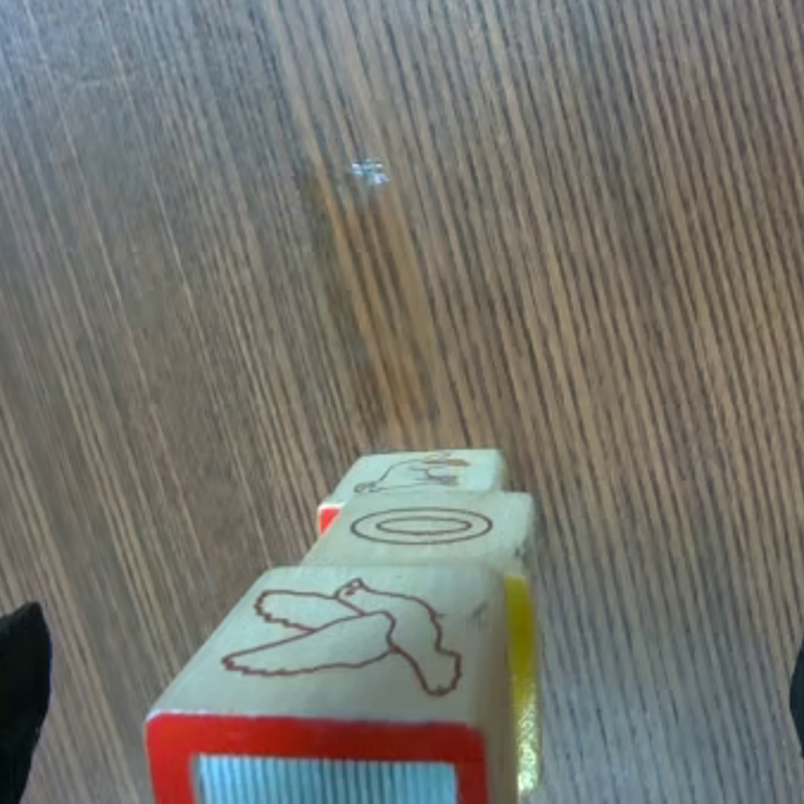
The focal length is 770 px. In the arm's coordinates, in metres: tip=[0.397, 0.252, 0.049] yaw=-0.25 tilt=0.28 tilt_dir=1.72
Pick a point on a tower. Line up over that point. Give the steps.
Tower: at (384, 603)
Where the gripper would land: (454, 499)
Error right in the image ≈ -0.002 m
Error up in the image ≈ 0.013 m, ignoring height (the point only appears below the landing spot because of the viewpoint)
Image right, in the arm's axes = (cos(yaw), sin(yaw)) = (cos(-0.25), sin(-0.25)) = (0.969, -0.247)
Image up, in the arm's axes = (-sin(yaw), cos(yaw)) = (0.247, 0.969)
Move = error right × image right + error up × image up = -0.002 × (0.969, -0.247) + 0.013 × (0.247, 0.969) = (0.001, 0.013) m
Goal = tip + move = (0.397, 0.252) + (0.001, 0.013) = (0.398, 0.265) m
Length of the move = √(0.001² + 0.013²) = 0.013 m
Lined up before moving (within 0.02 m)? 0.013 < 0.02, so yes
